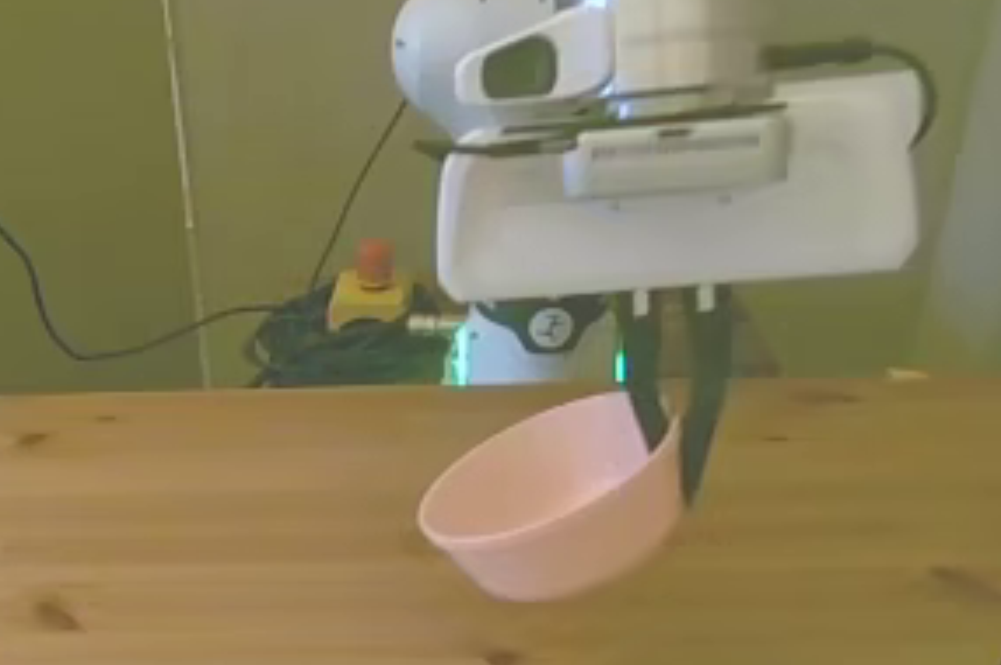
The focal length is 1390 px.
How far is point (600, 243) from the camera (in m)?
0.589
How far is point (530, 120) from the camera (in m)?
0.574
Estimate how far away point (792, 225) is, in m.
0.573
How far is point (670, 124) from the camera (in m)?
0.568
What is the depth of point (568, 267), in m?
0.594
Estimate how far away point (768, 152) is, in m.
0.571
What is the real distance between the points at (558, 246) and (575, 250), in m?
0.008
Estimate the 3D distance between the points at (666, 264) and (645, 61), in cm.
8.6
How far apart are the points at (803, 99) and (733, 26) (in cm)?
4.4
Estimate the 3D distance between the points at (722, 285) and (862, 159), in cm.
7.3
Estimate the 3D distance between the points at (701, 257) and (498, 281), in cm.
8.5
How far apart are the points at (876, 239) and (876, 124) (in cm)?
4.6
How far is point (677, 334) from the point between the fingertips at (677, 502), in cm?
7.8
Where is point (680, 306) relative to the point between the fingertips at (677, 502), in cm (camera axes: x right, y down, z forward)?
-0.6, -8.4, -3.1
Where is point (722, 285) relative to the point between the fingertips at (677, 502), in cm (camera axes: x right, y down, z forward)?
1.1, -9.3, -3.6
